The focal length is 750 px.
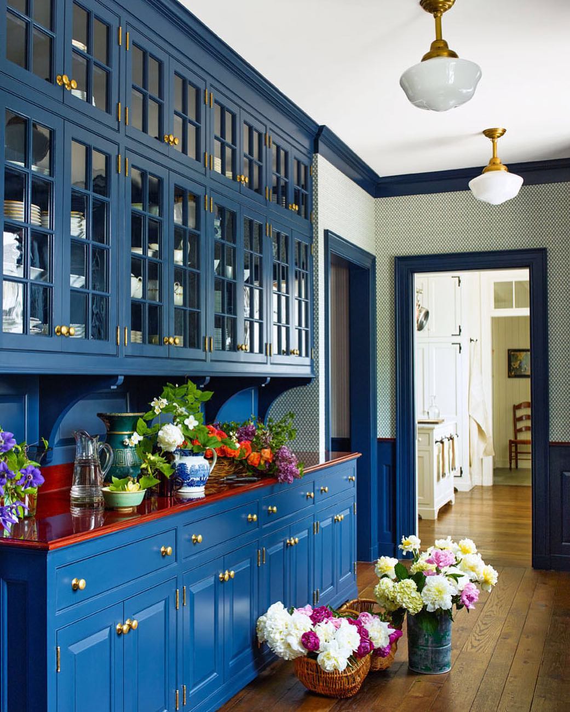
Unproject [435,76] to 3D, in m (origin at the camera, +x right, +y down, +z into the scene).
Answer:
(0.59, -1.10, 2.94)

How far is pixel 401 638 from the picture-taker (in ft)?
12.9

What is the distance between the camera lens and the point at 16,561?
6.90 ft

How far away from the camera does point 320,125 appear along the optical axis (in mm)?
4746

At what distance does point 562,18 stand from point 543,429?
3.09 metres

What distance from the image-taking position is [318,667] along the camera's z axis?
314 centimetres

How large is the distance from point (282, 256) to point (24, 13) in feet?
7.20

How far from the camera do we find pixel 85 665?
7.18 feet

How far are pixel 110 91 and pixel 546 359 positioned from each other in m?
3.93

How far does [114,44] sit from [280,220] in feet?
5.38

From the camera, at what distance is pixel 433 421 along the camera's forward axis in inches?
301

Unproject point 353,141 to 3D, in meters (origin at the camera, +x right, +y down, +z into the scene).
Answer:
(0.46, -1.46, 5.08)

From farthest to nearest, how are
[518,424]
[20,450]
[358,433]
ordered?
[518,424] > [358,433] > [20,450]

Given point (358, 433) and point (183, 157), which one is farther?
point (358, 433)

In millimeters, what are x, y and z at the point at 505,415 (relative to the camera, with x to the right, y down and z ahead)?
(3325, 901, 11312)

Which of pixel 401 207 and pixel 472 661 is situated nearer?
pixel 472 661

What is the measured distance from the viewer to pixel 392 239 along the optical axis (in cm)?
607

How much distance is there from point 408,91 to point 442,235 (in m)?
2.97

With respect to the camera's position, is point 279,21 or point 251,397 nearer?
point 279,21

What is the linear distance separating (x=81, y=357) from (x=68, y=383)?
0.23 metres

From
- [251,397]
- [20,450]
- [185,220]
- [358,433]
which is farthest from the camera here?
[358,433]

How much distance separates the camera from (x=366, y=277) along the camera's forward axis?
5961 millimetres

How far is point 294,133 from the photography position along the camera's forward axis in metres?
4.52
